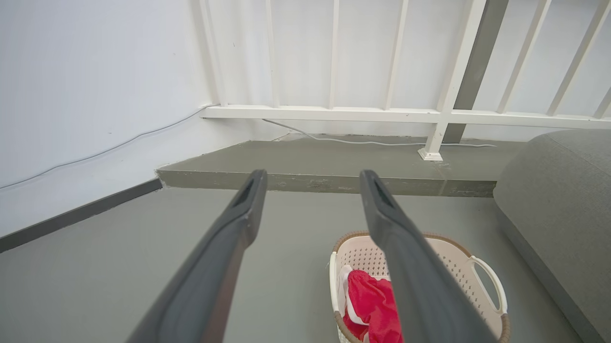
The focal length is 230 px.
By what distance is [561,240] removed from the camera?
0.438 meters

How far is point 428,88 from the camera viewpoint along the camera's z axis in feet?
2.730

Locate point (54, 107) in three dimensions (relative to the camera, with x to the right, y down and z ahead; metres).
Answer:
(-0.665, -0.148, 0.584)

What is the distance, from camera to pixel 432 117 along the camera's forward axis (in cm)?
80.1

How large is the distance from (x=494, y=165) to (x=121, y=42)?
127.6cm

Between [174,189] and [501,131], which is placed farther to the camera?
[501,131]

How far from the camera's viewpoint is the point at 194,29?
2.317 feet

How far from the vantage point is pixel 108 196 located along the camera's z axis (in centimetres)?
76.4

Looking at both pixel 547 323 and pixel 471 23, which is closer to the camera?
pixel 547 323

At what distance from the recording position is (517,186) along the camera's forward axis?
0.560 m

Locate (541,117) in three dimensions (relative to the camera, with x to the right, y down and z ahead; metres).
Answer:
(0.819, -0.158, 0.772)

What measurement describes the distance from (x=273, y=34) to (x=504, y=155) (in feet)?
3.247

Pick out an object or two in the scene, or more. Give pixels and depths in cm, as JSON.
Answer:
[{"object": "basket", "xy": [453, 260], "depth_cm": 48.4}]

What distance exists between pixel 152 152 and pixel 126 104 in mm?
178

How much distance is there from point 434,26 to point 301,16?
42.7cm

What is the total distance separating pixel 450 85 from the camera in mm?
742

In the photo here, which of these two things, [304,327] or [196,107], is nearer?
[304,327]

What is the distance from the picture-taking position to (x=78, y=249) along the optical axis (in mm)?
636
